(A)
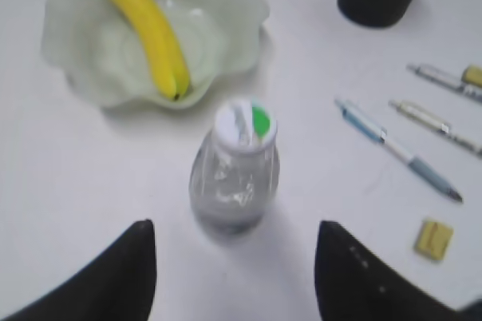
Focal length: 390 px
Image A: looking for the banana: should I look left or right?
Left
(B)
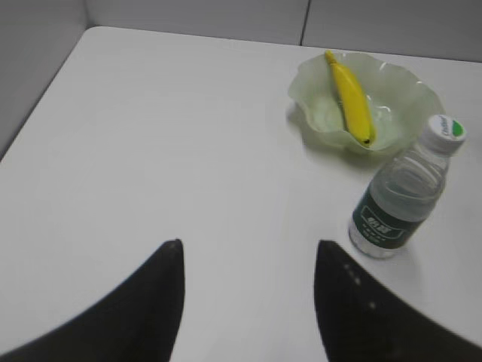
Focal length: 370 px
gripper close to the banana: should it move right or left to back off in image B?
Left
